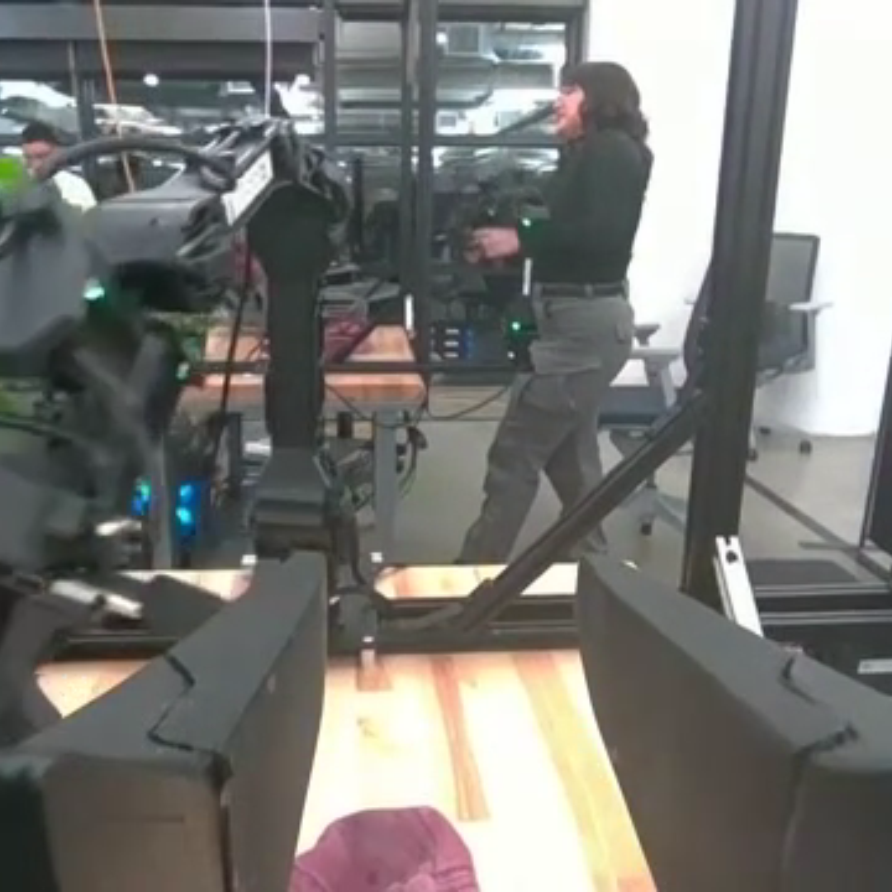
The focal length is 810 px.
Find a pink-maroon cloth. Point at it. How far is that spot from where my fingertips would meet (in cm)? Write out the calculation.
Where the fingertips would meet: at (458, 594), depth ≈ 11.0 cm
Pink-maroon cloth: at (392, 851), depth ≈ 48.0 cm
Forward = object depth - fingertip depth = 48.0 - 11.0 = 37.0 cm
Right of the fingertips ≈ -0.5 cm
Down from the fingertips ≈ 22.0 cm
Distance = sqrt(forward^2 + right^2 + down^2) = sqrt(37.0^2 + (-0.5)^2 + 22.0^2) = 43.0 cm
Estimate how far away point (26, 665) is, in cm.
36.4
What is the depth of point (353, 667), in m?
0.708
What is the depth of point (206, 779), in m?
0.056
